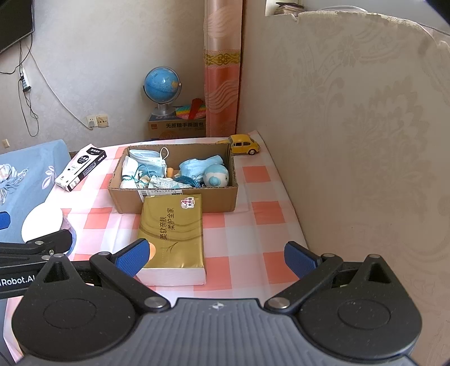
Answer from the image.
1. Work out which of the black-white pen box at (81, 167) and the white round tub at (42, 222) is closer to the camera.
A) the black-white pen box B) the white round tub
B
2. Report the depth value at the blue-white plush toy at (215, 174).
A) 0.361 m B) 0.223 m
A
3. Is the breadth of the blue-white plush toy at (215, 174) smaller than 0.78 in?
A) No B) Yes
A
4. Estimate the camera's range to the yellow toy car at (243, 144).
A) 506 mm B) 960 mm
A
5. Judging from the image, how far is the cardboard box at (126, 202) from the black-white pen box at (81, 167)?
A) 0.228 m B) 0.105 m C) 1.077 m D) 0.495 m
A
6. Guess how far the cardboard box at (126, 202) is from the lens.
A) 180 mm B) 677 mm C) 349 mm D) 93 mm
C
